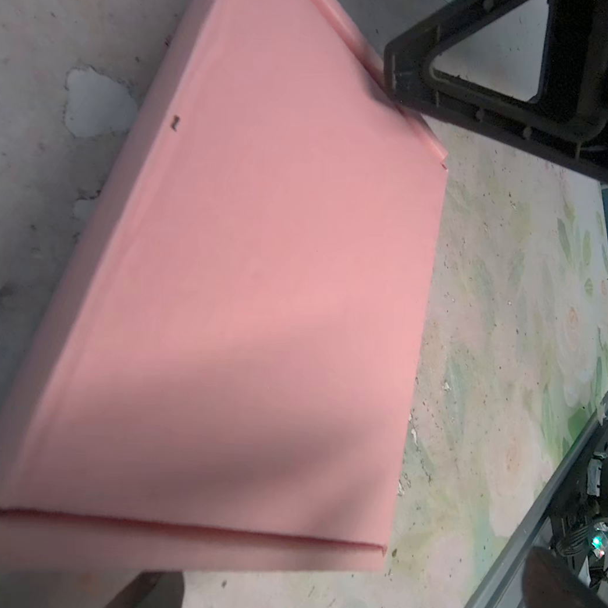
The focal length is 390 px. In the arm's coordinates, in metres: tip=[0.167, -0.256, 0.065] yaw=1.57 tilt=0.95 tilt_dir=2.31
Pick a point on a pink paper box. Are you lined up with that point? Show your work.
Pink paper box: pixel (196, 440)
Going straight down, the gripper lands at: (307, 551)
Error right in the image ≈ -0.030 m
Error up in the image ≈ 0.029 m
Image right, in the arm's axes = (cos(yaw), sin(yaw)) = (cos(1.57), sin(1.57)) = (0.001, 1.000)
Image up, in the arm's axes = (-sin(yaw), cos(yaw)) = (-1.000, 0.001)
Move = error right × image right + error up × image up = -0.030 × (0.001, 1.000) + 0.029 × (-1.000, 0.001) = (-0.029, -0.030) m
New position = tip + move = (0.167, -0.256) + (-0.029, -0.030) = (0.138, -0.286) m
Distance to move = √((-0.029)² + (-0.030)²) = 0.042 m
Lined up (within 0.02 m)? 0.042 ≥ 0.02, so no
